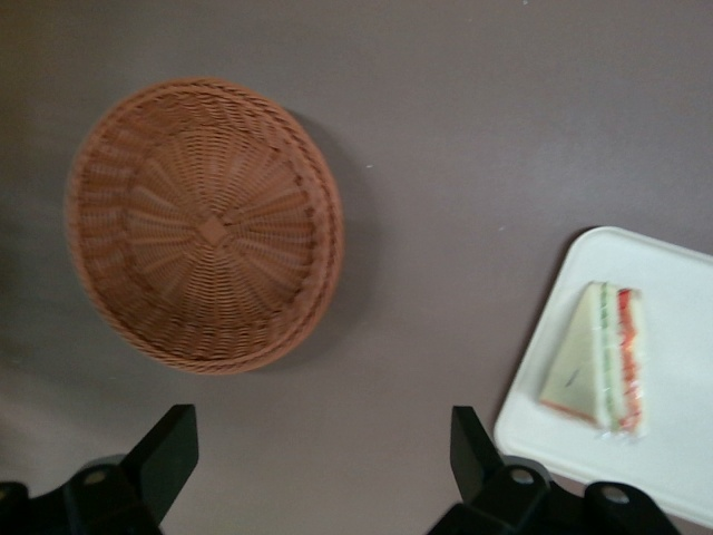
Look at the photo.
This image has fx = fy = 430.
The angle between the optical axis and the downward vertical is 13 deg.
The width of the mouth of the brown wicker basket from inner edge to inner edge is 27.2 centimeters.
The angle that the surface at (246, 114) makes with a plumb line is 29 deg.
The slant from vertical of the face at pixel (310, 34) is 90 deg.
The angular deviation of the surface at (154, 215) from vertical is 87 deg.
